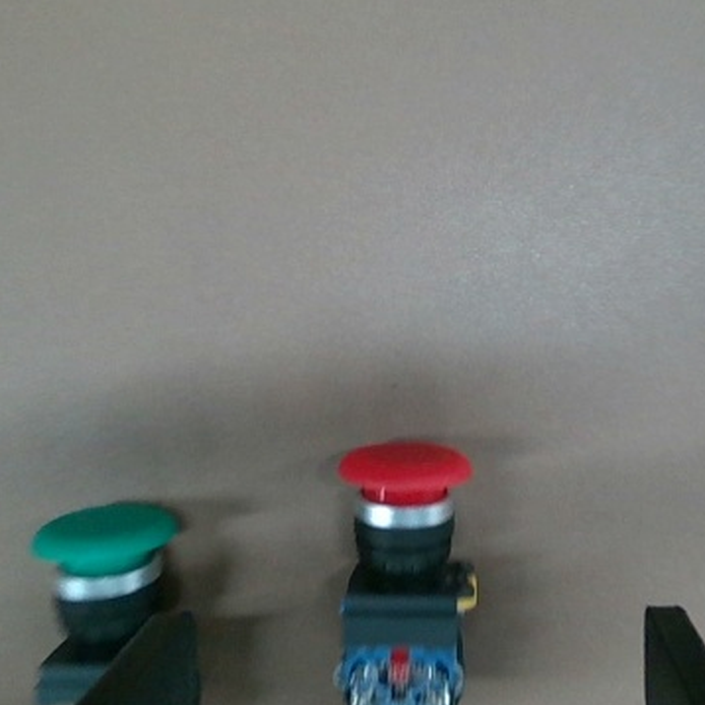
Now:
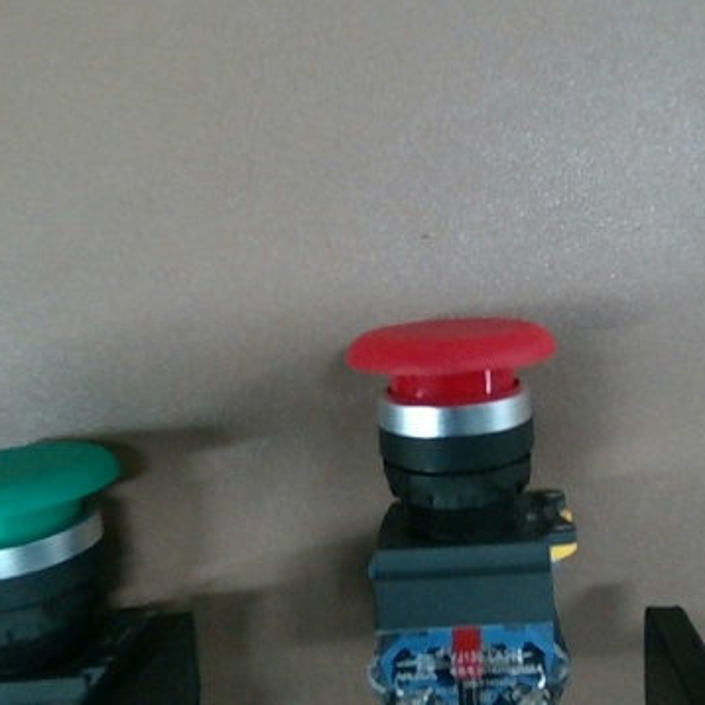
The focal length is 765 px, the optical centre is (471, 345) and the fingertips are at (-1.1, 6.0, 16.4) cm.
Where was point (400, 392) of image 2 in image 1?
[369, 495]
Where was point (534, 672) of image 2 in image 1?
[441, 681]
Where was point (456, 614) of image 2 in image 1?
[394, 639]
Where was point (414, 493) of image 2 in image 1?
[373, 561]
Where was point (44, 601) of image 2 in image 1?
[123, 615]
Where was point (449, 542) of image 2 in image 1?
[394, 592]
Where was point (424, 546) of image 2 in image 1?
[377, 594]
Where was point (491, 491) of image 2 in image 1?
[423, 562]
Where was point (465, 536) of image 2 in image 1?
[404, 589]
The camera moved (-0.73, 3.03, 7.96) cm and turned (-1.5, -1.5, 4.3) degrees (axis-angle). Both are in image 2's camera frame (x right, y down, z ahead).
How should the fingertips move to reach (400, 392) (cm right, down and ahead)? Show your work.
Match in image 1: (369, 495)
Lens distortion: small
With the camera's turn undone = (369, 495) rotated by (1.5, 1.5, -4.3) degrees = (400, 480)
Shift in y = 480 - 392 = 88 px
Pixels from centre = 480 - 345 = 135 px
Depth = (focal length * move down - pixels from centre * move ahead) / shift = (765 * 3.03 - 135 * 7.96) / 88 = (2317.95 - 1074.6) / 88 = 1243.35 / 88 = 14.1 cm
Right of the camera = (x - centre x) * depth / focal length = (400 - 471) * 14.1 / 765 = -1.3 cm
Down from the camera = (y - centre y) * depth / focal length = (392 - 345) * 14.1 / 765 = 0.9 cm
From the fingertips = (right, down, depth) - fingertips = (-1.3, 0.9, 14.1) - (-1.1, 6.0, 16.4) = (-0.2, -5.1, -2.3) cm
Would the fingertips close on that exact spot? no
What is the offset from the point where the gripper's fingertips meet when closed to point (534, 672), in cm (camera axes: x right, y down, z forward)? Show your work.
Match in image 1: (441, 681)
Lens distortion: small
With the camera's turn undone = (441, 681) rotated by (1.5, 1.5, -4.3) degrees = (485, 658)
Shift in x = 485 - 534 = -49 px
Pixels from centre = 485 - 471 = 14 px
Depth = (focal length * move right - pixels from centre * move ahead) / shift = (765 * (-0.73) - 14 * 7.96) / (-49) = (-558.45 - 111.44) / (-49) = -669.89 / (-49) = 13.7 cm
Right of the camera = (x - centre x) * depth / focal length = (534 - 471) * 13.7 / 765 = 1.1 cm
Down from the camera = (y - centre y) * depth / focal length = (672 - 345) * 13.7 / 765 = 5.9 cm
From the fingertips = (right, down, depth) - fingertips = (1.1, 5.9, 13.7) - (-1.1, 6.0, 16.4) = (2.2, -0.1, -2.7) cm
Would the fingertips close on that exact spot? maybe
